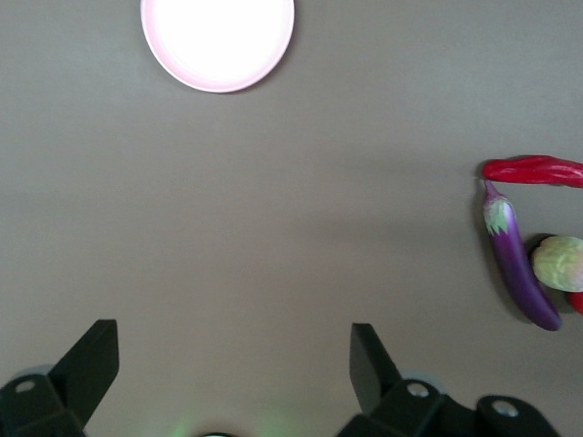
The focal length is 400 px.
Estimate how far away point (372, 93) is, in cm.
54.6
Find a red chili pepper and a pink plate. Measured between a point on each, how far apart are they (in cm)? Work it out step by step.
Red chili pepper: pixel (538, 168), depth ≈ 53.1 cm
Pink plate: pixel (216, 3), depth ≈ 52.1 cm
Difference across the image ≈ 48.6 cm
Depth difference = 53.1 - 52.1 = 1.0 cm
Distance = √(difference across the image² + depth difference²) = √(48.6² + 1.0²) = 48.6 cm
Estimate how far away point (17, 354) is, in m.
0.661
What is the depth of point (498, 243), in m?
0.557
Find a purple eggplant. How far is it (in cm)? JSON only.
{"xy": [523, 284], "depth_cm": 56.5}
